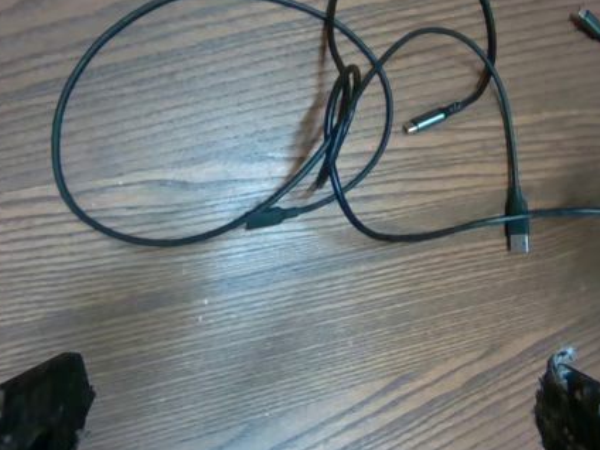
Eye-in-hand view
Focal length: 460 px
- Camera distance of the surface at (470, 419) in mm?
= 321
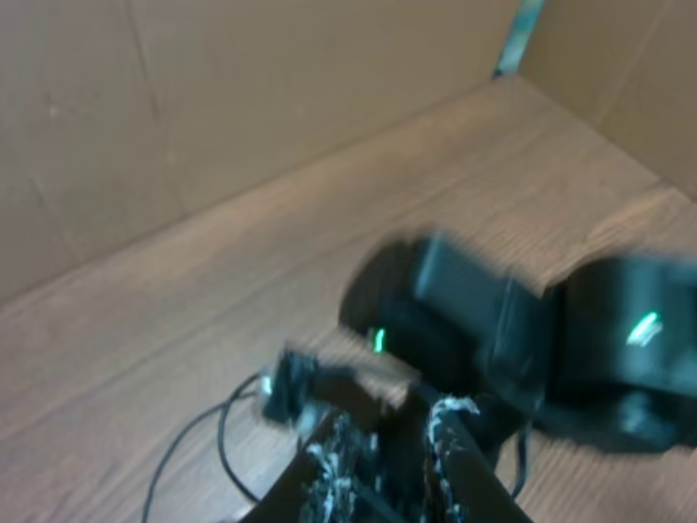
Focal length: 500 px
- Camera distance of the surface at (406, 100) in mm?
= 880
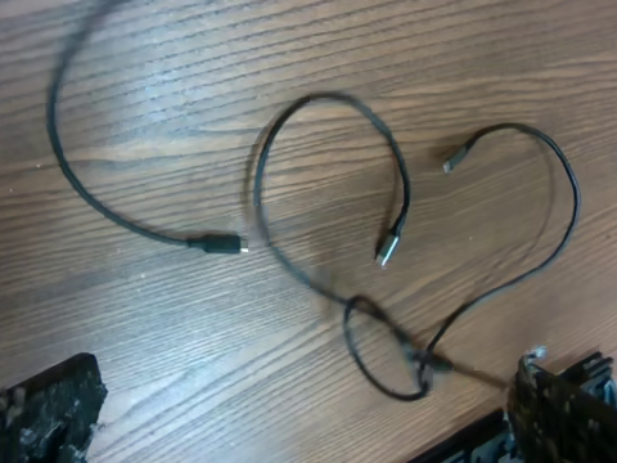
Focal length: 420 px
- Camera distance of the surface at (383, 255) in mm?
= 349
